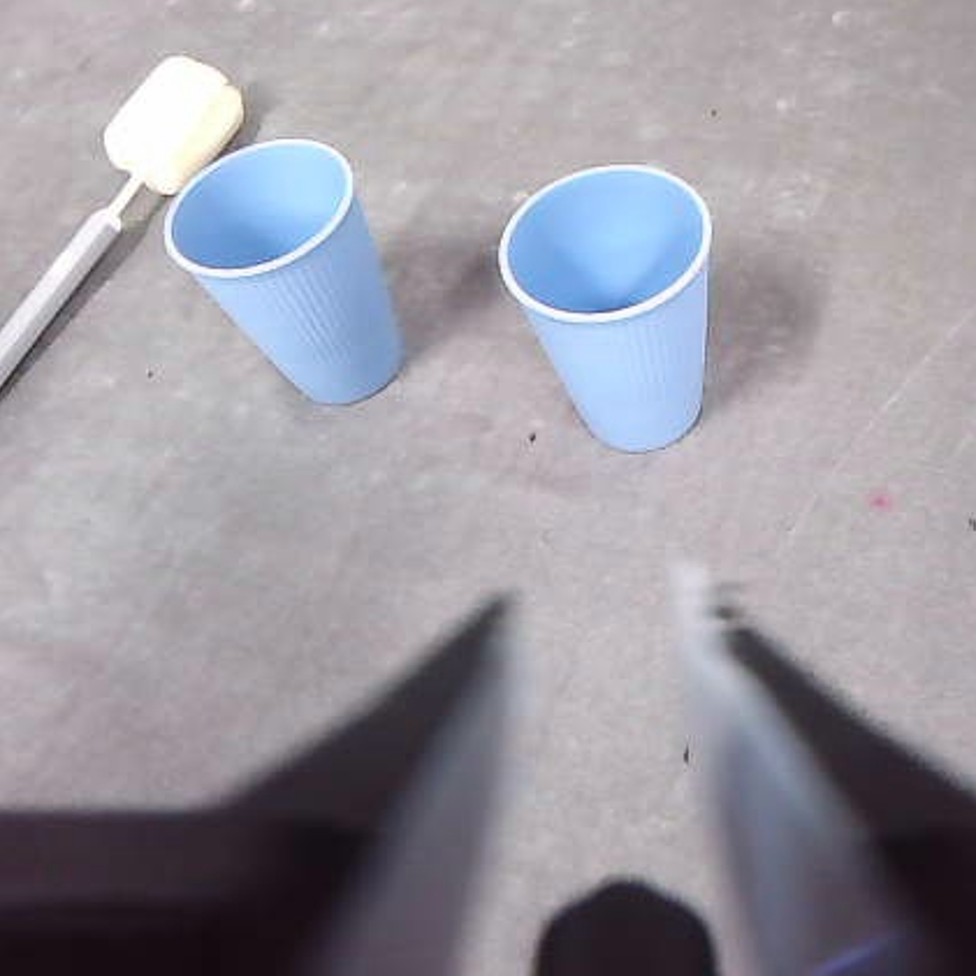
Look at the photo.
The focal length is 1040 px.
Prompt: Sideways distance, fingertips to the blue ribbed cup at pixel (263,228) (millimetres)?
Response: left by 159 millimetres

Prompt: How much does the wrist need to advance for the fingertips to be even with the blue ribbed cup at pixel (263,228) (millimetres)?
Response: 367 millimetres

